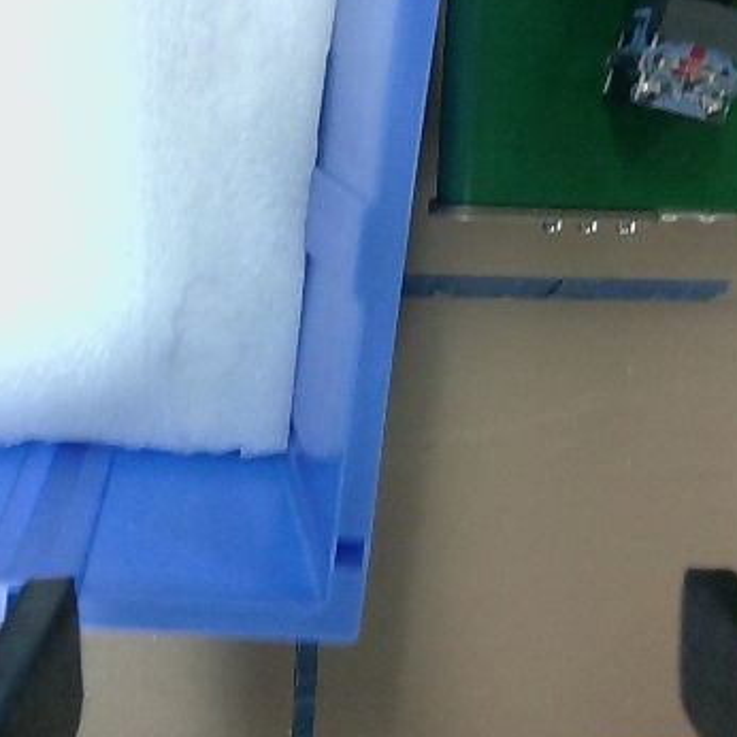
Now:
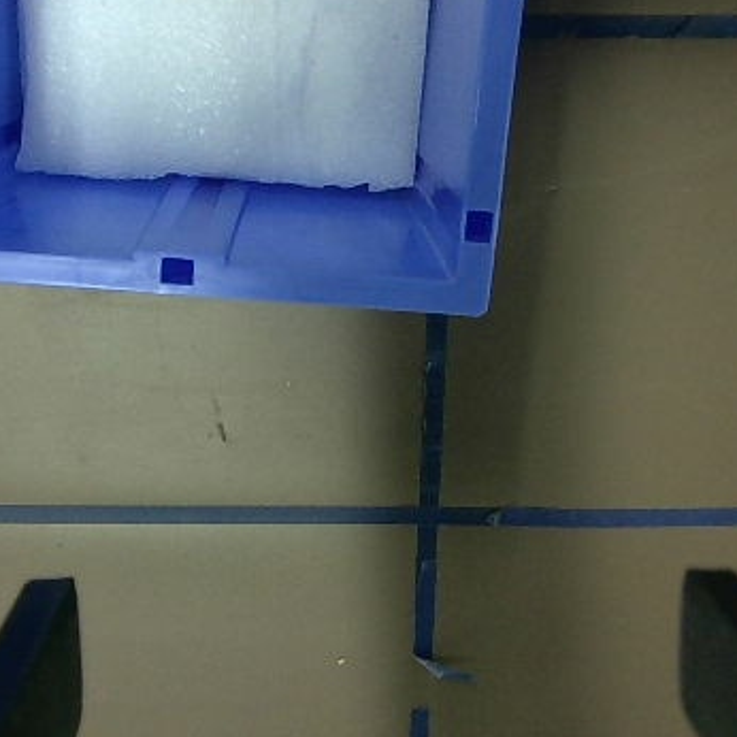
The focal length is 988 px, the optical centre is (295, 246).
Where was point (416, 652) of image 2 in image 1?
out of view
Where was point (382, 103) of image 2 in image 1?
[253, 372]
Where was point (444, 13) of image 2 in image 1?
[315, 300]
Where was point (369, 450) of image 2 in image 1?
[237, 707]
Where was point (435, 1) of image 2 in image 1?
[308, 278]
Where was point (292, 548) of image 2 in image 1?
out of view
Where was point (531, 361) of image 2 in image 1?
[405, 612]
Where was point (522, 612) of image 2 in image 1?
out of view
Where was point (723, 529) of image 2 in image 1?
out of view
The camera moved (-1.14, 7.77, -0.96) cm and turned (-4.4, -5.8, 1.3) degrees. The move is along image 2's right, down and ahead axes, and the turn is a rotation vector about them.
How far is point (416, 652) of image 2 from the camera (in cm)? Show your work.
In image 1: out of view, so can't triangulate
Depth by eye ≈ 50.9 cm
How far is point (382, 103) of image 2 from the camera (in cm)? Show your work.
In image 1: (253, 372)
Lens distortion: small
With the camera's turn undone = (253, 372) rotated by (4.4, 5.8, -1.3) degrees = (355, 295)
Parallax in y = 295 - 103 = 192 px
Pixels from centre = 295 - 246 = 49 px
Depth = (focal length · move down - pixels from centre · move ahead) / parallax = (988 · 7.77 - 49 · (-0.96)) / 192 = (7676.76 - (-47.04)) / 192 = 7723.8 / 192 = 40.2 cm
